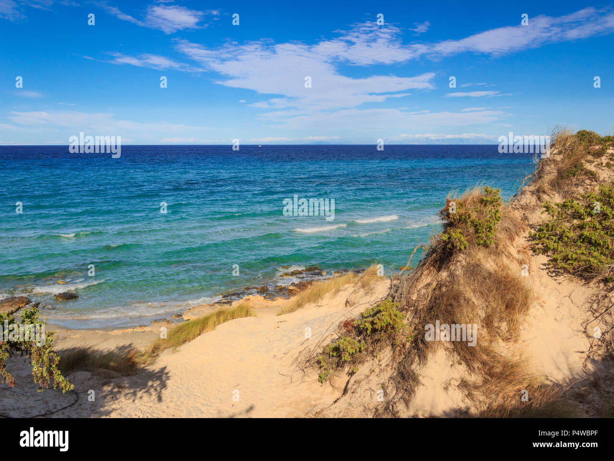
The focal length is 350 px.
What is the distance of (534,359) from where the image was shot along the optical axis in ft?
21.0

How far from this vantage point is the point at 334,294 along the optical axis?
44.2 feet

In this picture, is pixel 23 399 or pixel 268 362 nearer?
pixel 23 399

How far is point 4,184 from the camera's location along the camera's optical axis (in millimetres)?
47002

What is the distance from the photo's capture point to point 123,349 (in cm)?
1154

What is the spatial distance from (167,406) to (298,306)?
21.5ft

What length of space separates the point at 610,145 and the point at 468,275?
618 cm

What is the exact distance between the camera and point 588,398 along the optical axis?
18.5 ft

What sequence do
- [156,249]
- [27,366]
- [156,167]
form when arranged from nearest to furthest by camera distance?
1. [27,366]
2. [156,249]
3. [156,167]

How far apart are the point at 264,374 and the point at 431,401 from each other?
445cm

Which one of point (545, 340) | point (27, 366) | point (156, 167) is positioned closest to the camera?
point (545, 340)

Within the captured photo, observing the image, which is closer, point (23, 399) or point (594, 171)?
point (23, 399)

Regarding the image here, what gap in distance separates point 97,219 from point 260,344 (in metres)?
25.3

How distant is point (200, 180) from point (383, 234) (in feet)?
127

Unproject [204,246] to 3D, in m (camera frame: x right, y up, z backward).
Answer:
(-6.76, -1.03, -23.22)

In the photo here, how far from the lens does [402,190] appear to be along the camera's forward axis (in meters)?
43.8

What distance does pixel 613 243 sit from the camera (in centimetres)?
743

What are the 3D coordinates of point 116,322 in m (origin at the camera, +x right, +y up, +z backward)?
(-7.83, -3.77, -14.51)

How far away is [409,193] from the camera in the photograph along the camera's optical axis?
41537 mm

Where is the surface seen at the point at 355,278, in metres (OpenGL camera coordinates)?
(2.12, -2.09, -15.33)

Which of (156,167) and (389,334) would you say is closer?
(389,334)

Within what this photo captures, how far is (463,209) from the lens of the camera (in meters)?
8.08
